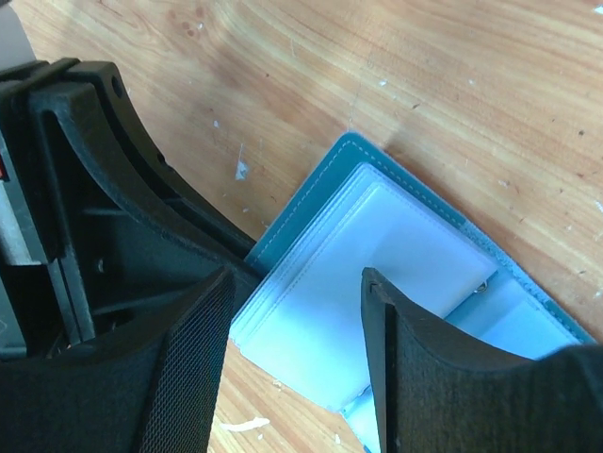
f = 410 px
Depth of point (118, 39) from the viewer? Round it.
approximately 24 centimetres
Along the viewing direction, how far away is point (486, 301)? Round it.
approximately 16 centimetres
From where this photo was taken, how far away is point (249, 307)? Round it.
approximately 16 centimetres
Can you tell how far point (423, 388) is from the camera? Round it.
approximately 7 centimetres
